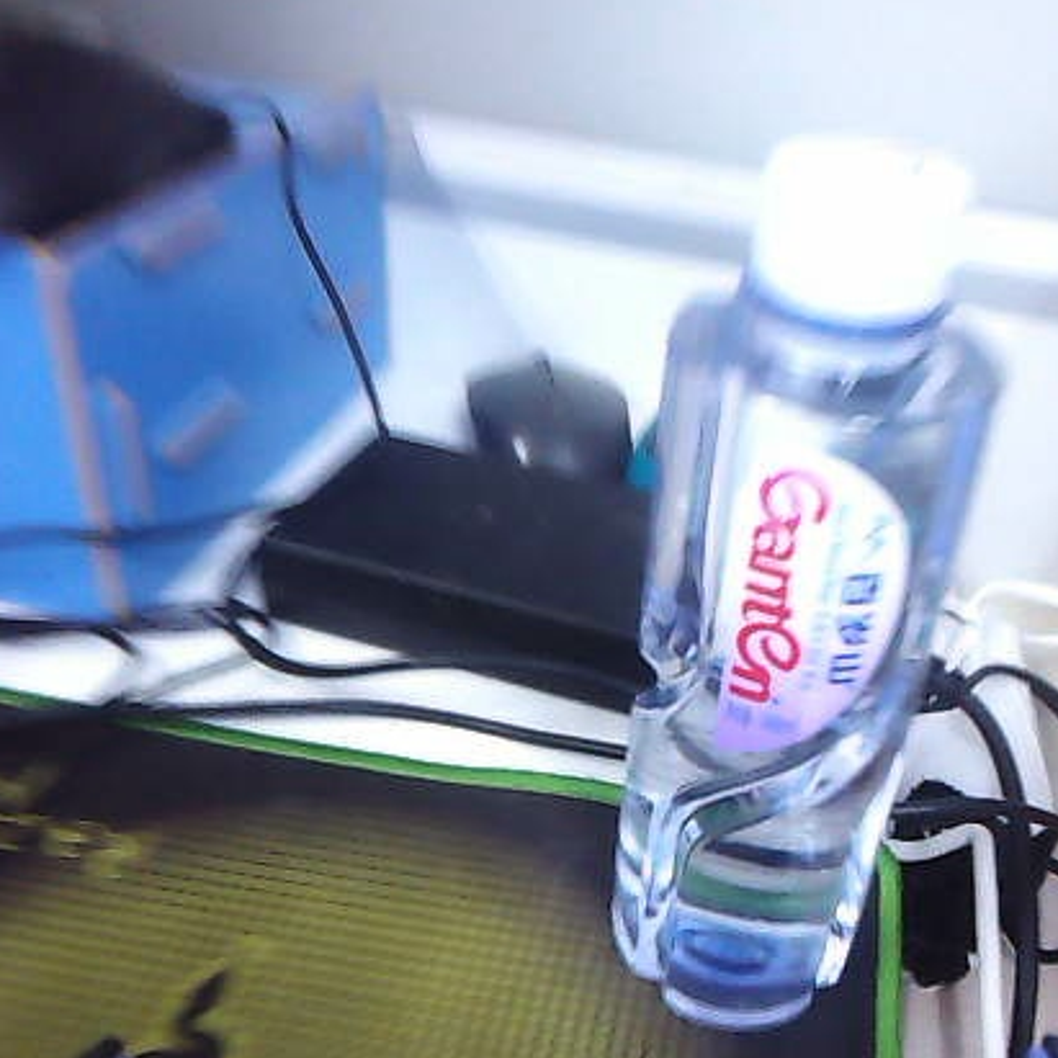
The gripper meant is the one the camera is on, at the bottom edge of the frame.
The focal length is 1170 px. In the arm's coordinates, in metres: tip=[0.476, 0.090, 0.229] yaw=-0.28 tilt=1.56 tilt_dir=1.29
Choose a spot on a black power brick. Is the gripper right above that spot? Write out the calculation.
Black power brick: at (459, 549)
Going straight down, the gripper lands: below the picture
Gap right in the picture ≈ -0.057 m
Gap up in the picture ≈ 0.244 m
Picture right, in the arm's axes = (cos(yaw), sin(yaw)) = (cos(-0.28), sin(-0.28)) = (0.961, -0.276)
Picture up, in the arm's axes = (-sin(yaw), cos(yaw)) = (0.276, 0.961)
Move = gap right × picture right + gap up × picture up = -0.057 × (0.961, -0.276) + 0.244 × (0.276, 0.961) = (0.013, 0.250) m
Goal = tip + move = (0.476, 0.090) + (0.013, 0.250) = (0.489, 0.340) m
Distance to move = √(0.013² + 0.250²) = 0.250 m
Lined up (within 0.02 m)? 0.250 ≥ 0.02, so no
